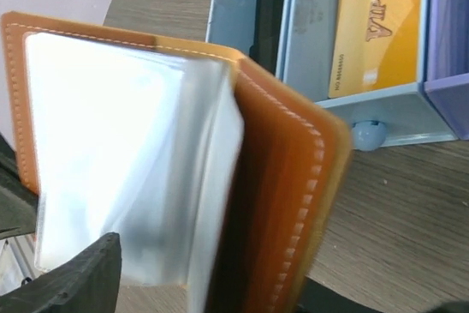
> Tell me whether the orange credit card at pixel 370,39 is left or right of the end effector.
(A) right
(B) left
A
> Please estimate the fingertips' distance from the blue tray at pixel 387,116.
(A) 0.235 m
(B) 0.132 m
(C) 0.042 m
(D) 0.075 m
B
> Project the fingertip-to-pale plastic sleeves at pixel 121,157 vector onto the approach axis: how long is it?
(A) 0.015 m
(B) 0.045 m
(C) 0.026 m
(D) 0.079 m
A
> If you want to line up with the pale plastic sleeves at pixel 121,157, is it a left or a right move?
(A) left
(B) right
A
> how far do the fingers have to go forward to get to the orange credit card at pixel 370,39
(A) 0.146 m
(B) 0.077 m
A
